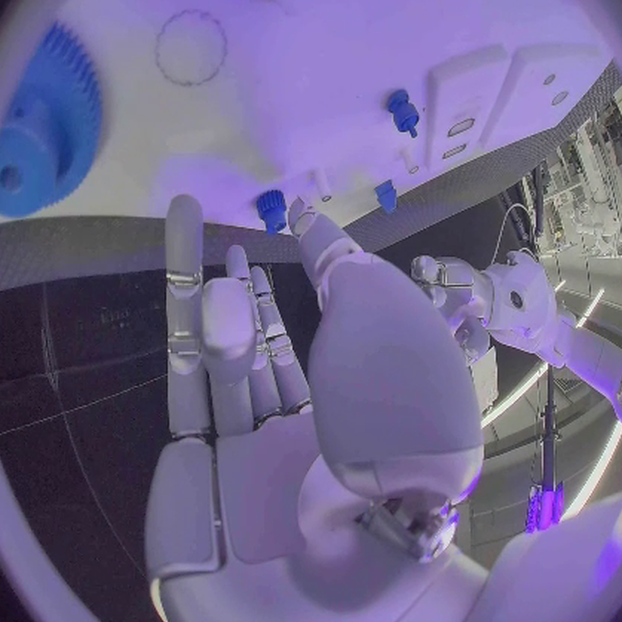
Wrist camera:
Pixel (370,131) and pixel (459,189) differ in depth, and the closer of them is pixel (370,131).
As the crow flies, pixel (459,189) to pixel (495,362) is 116 cm.
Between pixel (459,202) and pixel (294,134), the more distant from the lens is pixel (459,202).
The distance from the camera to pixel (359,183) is 17 cm.
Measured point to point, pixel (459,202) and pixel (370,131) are 44 cm apart.
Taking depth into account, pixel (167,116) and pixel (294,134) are 7 cm apart.
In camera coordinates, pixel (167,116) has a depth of 5 cm.
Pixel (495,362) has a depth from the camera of 91 cm.
